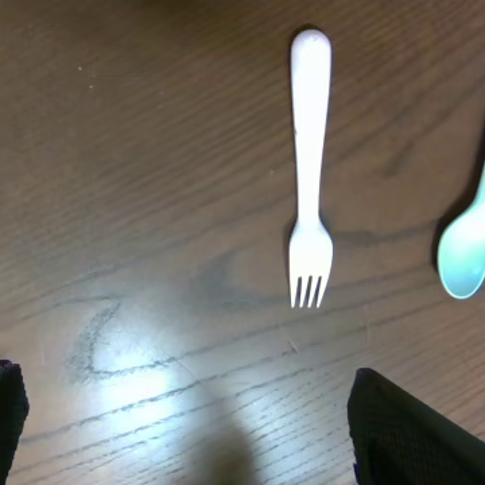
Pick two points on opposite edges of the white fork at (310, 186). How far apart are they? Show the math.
Actual size ~ 15.9 cm
Opposite edges: (310, 28), (310, 306)
Size in the image = 306 - 28 = 278 px
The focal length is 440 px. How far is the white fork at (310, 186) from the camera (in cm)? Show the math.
Distance = focal length * actual size / size in the image = 440 * 15.9 / 278 = 25.2 cm
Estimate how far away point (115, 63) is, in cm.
24.3
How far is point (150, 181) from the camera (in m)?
0.256
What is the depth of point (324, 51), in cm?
23.5
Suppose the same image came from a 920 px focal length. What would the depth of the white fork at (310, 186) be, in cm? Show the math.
Distance = focal length * actual size / size in the image = 920 * 15.9 / 278 = 52.6 cm
